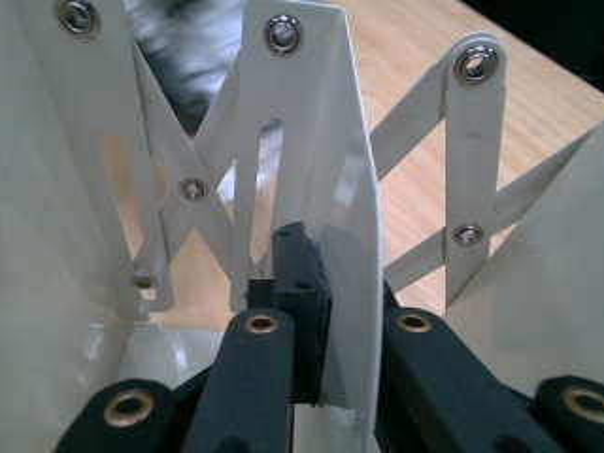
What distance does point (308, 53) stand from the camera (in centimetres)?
9.2

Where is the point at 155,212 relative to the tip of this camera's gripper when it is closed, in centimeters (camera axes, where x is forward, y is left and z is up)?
(2.9, 5.3, 1.1)

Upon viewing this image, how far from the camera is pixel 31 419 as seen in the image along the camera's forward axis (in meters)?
0.133

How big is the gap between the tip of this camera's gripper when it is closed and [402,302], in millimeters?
138

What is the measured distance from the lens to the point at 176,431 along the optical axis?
55mm

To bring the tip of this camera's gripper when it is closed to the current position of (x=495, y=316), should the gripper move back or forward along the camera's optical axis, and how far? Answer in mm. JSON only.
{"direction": "forward", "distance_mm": 35}

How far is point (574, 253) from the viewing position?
113 millimetres

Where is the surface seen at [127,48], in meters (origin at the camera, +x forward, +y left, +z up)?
(0.091, 0.040, 0.041)

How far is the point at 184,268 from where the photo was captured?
22.7 centimetres

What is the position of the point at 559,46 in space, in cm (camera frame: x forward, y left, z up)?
(148.7, -90.1, 63.3)

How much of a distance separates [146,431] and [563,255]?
0.379 feet

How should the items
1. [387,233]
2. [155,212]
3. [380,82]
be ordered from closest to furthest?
1. [155,212]
2. [387,233]
3. [380,82]

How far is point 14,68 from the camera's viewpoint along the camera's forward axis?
0.095 m

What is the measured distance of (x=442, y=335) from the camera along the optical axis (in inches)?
2.67

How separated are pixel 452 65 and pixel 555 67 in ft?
1.512

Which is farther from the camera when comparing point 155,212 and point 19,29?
point 155,212

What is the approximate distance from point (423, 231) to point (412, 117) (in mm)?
180

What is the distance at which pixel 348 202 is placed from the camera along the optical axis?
0.260 feet

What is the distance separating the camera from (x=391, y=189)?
0.294 m

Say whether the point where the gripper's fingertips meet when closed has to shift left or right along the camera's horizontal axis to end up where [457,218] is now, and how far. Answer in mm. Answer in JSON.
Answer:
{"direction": "right", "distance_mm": 46}

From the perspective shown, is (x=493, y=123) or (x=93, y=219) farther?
(x=93, y=219)

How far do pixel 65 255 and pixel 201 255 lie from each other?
0.290 feet

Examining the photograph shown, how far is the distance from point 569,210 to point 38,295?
17.0cm

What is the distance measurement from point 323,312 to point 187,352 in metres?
0.139

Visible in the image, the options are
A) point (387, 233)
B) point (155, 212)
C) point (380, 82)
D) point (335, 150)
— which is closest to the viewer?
point (335, 150)

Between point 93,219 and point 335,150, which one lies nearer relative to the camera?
point 335,150

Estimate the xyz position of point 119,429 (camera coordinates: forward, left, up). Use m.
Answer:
(0.049, 0.023, -0.025)
